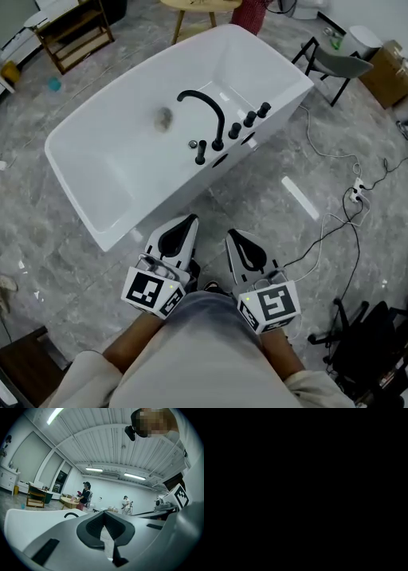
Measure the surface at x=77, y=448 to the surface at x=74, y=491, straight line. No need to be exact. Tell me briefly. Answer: Best guess: 3.0 m.
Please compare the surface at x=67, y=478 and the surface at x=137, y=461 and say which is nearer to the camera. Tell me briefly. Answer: Should be the surface at x=137, y=461.
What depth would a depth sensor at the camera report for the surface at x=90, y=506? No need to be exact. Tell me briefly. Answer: Depth: 2.9 m.
